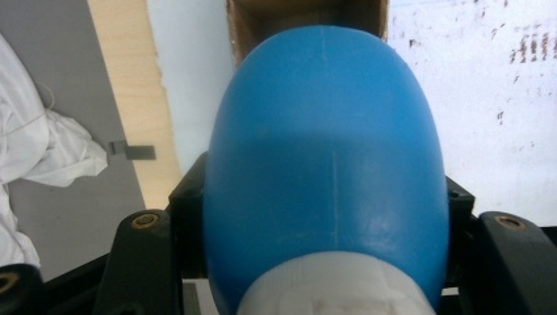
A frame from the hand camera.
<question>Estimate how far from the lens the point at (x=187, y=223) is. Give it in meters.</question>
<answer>Seen from the camera, the point at (x=187, y=223) lies at a depth of 0.077 meters.</answer>
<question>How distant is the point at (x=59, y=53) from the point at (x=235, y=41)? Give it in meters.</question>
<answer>Taking depth into account, the point at (x=235, y=41) and the point at (x=59, y=53) are 1.156 meters apart.</answer>
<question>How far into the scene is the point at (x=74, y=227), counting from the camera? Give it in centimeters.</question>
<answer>The point at (x=74, y=227) appears at a camera distance of 123.9 centimeters.</answer>
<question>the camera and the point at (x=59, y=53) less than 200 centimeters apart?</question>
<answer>Yes.</answer>
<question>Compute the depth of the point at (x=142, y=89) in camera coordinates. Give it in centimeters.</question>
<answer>The point at (x=142, y=89) is at a depth of 38.2 centimeters.</answer>
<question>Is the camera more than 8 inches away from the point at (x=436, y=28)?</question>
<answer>Yes.</answer>
